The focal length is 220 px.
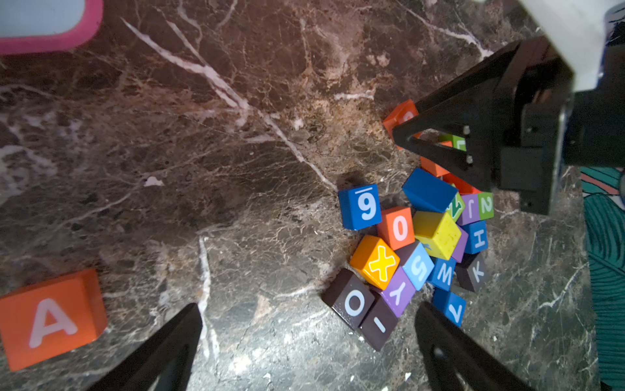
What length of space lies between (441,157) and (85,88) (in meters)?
0.230

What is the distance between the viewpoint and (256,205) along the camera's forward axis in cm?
15.2

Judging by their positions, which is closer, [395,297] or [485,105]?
[485,105]

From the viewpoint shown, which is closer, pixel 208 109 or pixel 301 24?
pixel 208 109

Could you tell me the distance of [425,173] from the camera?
0.699ft

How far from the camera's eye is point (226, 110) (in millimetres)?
145

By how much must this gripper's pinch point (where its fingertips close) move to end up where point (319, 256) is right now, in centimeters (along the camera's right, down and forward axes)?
(1.0, -0.1, 7.6)

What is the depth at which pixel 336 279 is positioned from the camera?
0.574 ft

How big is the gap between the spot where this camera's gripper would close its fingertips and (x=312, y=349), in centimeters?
9.6

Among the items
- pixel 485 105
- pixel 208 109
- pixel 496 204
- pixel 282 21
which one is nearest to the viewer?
pixel 485 105

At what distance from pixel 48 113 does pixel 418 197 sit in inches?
10.05

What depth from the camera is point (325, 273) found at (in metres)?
0.173

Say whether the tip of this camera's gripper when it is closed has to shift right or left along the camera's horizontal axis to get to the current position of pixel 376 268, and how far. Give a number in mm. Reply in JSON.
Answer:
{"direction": "right", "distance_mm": 54}

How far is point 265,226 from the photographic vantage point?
0.154 metres

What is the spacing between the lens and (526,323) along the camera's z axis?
304mm

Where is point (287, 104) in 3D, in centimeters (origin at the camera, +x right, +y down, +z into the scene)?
(-1.4, -6.0, 16.4)

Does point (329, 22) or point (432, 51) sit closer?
point (329, 22)

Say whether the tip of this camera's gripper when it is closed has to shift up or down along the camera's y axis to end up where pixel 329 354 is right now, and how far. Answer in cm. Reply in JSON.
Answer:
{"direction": "down", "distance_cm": 7.2}

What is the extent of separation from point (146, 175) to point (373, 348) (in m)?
0.199

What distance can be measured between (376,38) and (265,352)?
25.8 centimetres

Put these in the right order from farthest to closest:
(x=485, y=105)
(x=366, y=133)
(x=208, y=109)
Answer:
(x=366, y=133)
(x=208, y=109)
(x=485, y=105)

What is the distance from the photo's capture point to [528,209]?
126 mm

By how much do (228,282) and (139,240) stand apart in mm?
57

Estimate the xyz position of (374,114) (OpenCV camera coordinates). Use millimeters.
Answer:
(61, -64, 199)

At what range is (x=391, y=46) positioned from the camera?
0.688ft

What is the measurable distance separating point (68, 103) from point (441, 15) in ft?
1.092

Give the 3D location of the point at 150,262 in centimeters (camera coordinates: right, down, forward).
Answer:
(-9.0, 3.9, 12.6)
